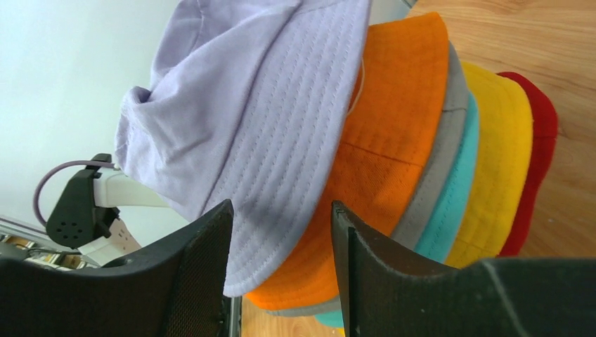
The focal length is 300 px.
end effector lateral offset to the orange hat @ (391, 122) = 6 cm to the right
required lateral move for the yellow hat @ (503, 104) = right
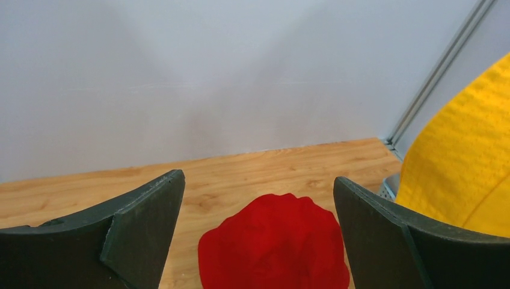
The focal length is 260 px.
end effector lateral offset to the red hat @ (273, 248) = 2 cm to the right
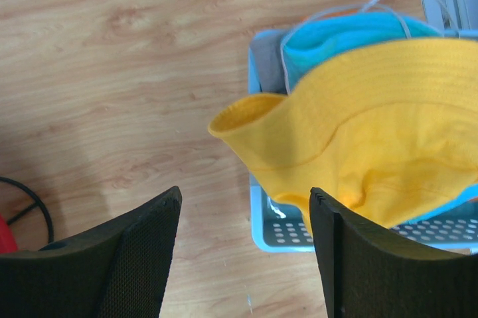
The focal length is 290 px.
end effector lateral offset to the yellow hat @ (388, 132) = 12 cm to the right
